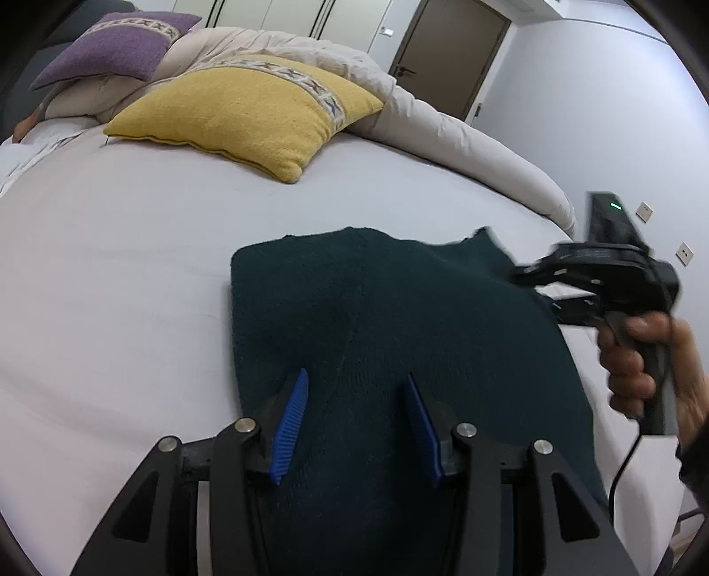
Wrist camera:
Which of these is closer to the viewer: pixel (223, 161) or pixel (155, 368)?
Pixel (155, 368)
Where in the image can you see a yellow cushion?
(248, 111)
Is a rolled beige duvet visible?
Yep
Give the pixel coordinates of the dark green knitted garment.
(399, 319)
